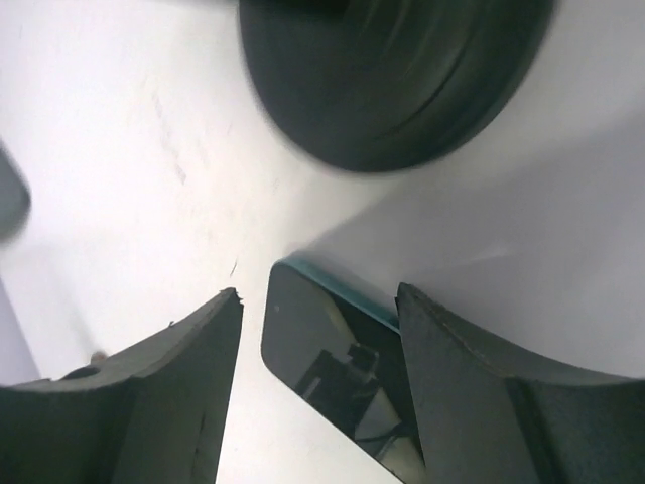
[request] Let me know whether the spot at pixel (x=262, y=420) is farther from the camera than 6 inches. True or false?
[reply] True.
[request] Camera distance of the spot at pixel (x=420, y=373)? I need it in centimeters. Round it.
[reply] 12 centimeters.
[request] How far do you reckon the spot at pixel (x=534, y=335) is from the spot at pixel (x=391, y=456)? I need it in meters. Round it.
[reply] 0.08 meters.
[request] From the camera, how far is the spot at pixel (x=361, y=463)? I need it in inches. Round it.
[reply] 8 inches.
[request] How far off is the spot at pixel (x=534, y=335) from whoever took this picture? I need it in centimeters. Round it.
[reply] 12 centimeters.
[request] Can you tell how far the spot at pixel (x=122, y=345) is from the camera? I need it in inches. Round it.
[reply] 16 inches.
